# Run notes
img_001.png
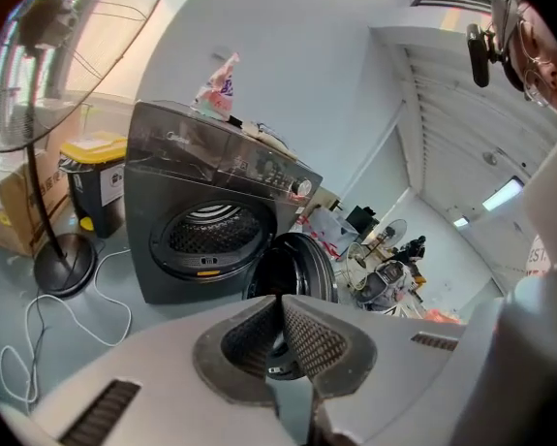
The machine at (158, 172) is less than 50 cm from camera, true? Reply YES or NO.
YES

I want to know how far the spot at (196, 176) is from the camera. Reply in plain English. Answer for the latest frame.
Estimated at 30.1 cm.

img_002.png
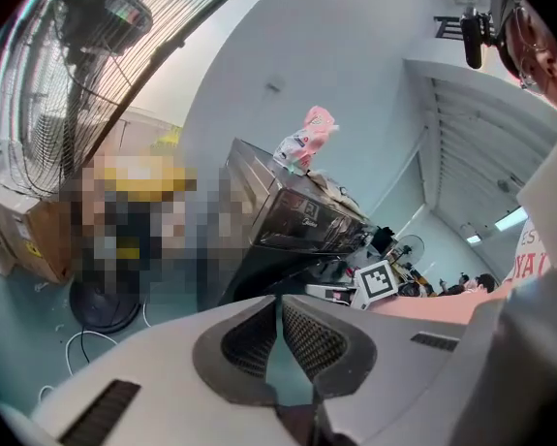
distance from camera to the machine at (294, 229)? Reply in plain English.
About 31.3 cm from the camera.

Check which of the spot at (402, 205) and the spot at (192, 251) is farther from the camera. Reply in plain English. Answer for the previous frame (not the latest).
The spot at (402, 205), by depth.

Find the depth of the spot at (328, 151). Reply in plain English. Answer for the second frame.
106.8 cm from the camera.

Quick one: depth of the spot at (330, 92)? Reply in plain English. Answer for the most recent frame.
76.5 cm.

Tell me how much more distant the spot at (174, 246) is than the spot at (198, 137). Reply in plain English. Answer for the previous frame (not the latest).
Close to 22.0 cm.

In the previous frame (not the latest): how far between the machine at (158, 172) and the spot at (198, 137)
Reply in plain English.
Approximately 11.4 cm.

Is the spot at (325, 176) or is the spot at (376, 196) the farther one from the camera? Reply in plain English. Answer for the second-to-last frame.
The spot at (376, 196) is further.

